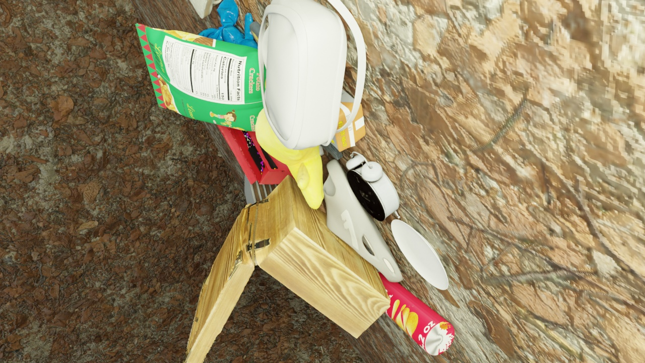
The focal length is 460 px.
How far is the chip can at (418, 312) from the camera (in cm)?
92.6
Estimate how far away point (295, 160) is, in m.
0.730
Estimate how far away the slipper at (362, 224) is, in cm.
84.9
